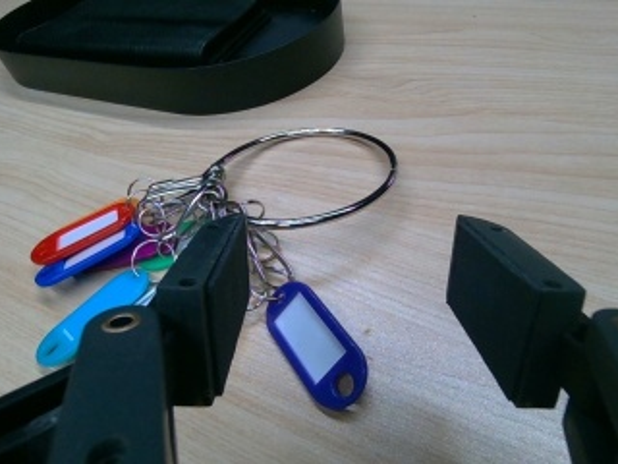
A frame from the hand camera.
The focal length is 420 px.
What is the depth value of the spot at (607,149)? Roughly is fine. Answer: It's 7 inches away.
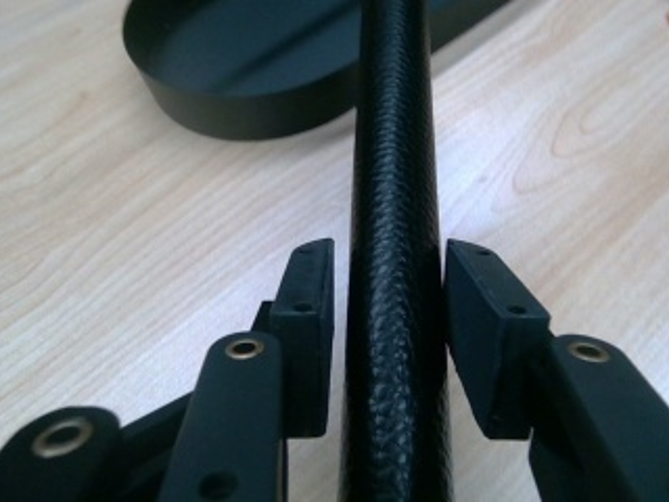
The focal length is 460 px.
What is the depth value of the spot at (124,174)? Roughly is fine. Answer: It's 9 inches away.
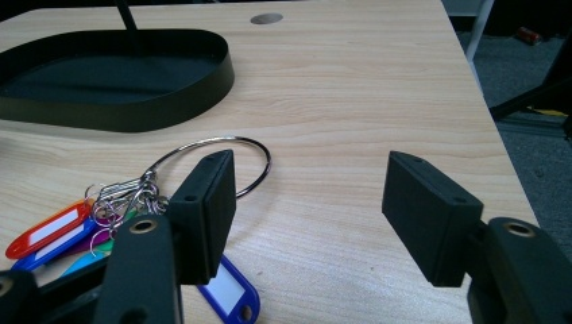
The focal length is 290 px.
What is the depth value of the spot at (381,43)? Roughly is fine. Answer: It's 13 inches away.
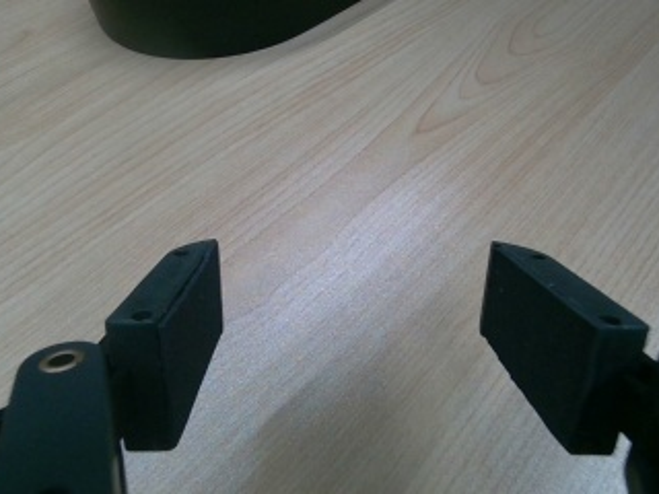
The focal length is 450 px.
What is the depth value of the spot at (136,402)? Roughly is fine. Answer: It's 3 inches away.
